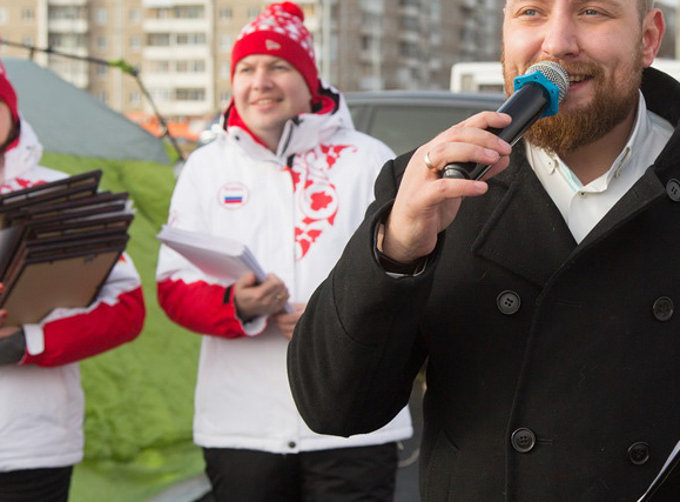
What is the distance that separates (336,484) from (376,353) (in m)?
1.65

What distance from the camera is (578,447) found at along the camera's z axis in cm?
173

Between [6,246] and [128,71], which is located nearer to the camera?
[6,246]

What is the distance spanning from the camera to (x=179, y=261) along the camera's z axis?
138 inches

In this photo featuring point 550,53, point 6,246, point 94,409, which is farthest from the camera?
point 94,409

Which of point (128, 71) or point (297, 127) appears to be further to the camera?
point (128, 71)

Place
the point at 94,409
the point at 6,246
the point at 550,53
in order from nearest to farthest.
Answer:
the point at 550,53 → the point at 6,246 → the point at 94,409

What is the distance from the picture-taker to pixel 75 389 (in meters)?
3.48

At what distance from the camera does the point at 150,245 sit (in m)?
6.13

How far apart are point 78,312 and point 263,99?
0.87m

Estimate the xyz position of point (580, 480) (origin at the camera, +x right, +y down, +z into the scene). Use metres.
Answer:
(0.39, 0.37, 1.73)

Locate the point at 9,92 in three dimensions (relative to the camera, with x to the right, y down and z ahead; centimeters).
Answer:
(-103, -50, 351)

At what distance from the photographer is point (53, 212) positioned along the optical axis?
10.2 feet

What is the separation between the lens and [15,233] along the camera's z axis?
305 cm

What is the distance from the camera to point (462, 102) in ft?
25.3

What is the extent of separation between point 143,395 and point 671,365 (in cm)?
431

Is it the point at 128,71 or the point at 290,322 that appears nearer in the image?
the point at 290,322

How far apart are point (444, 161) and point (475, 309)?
1.32 ft

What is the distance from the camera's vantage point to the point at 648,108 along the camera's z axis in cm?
210

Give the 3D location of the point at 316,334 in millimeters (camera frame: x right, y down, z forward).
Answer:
(-37, 133, 1755)

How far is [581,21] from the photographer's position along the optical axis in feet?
5.84

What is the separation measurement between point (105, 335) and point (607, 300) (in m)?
2.04

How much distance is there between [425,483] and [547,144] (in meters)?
0.63
